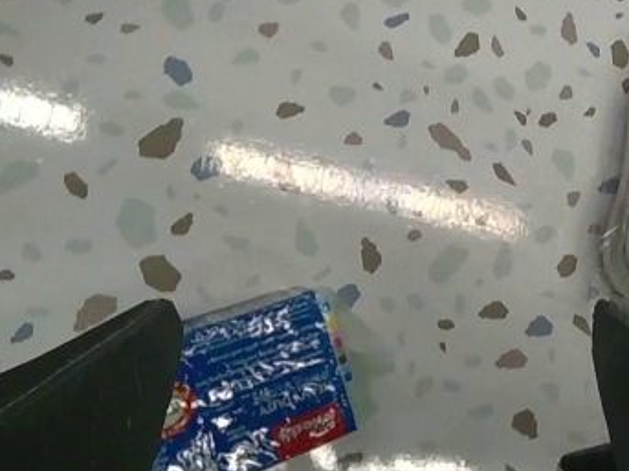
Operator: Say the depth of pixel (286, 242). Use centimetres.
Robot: Around 38.1 centimetres
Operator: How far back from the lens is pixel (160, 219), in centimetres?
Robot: Around 36.8 centimetres
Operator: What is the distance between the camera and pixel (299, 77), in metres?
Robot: Around 0.387 metres
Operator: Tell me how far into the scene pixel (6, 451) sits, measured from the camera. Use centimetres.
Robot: Around 9.3 centimetres
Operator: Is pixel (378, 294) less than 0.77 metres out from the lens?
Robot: Yep
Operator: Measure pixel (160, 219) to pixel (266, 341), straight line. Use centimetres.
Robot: Around 10.0 centimetres
